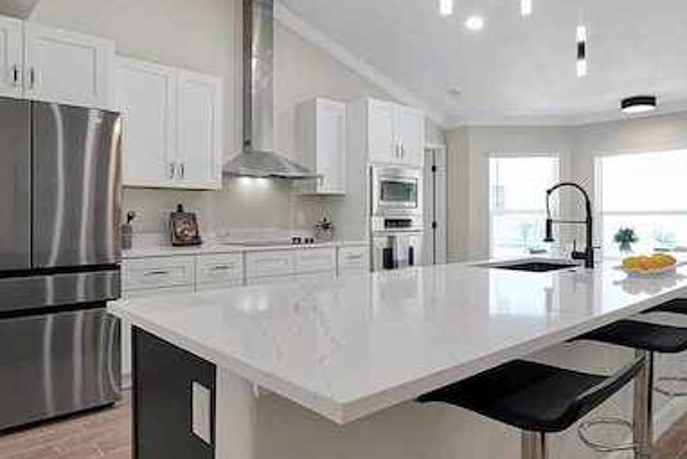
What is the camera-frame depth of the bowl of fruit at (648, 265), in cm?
224.8
